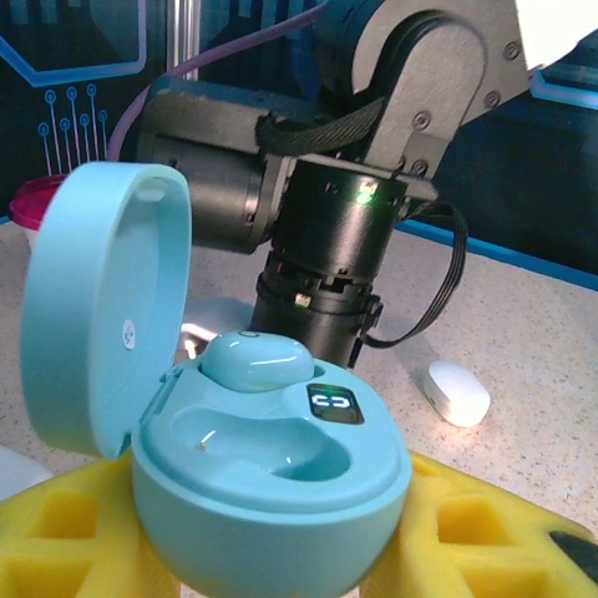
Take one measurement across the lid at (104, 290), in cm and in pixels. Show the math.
Actual span ≈ 3.6 cm
Edge pixels: (82, 452), (123, 164)
Span in the image = √((123 - 82)² + (452 - 164)²) = 291 px
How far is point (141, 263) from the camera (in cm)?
8.5
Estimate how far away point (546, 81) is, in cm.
60.6
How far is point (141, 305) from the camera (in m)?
0.087
